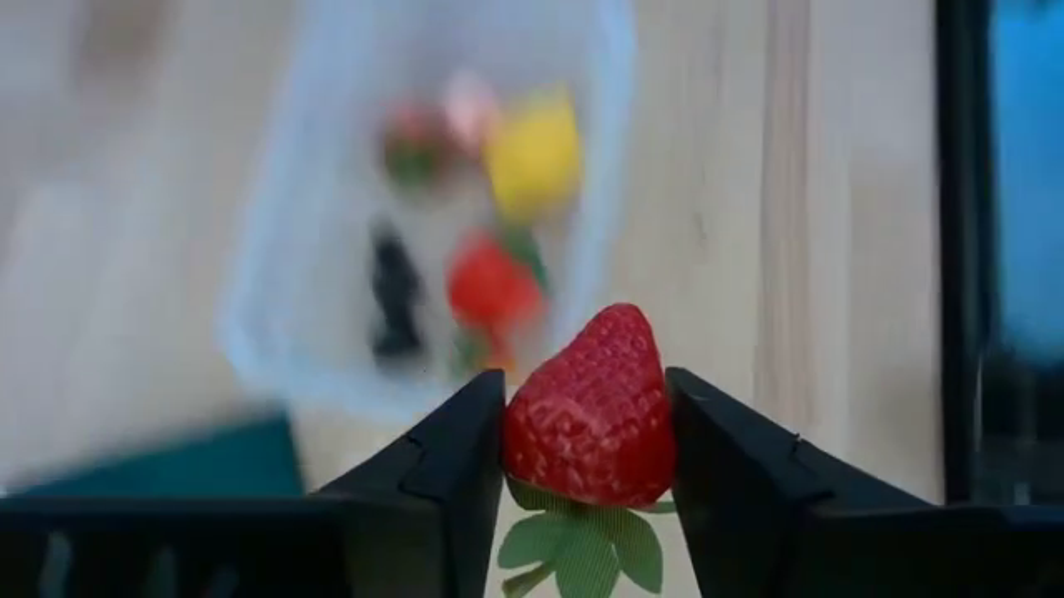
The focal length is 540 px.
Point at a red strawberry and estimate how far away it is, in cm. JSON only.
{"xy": [589, 442], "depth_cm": 8.9}
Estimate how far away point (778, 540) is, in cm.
6.1
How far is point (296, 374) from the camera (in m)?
0.268
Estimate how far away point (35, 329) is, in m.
0.272
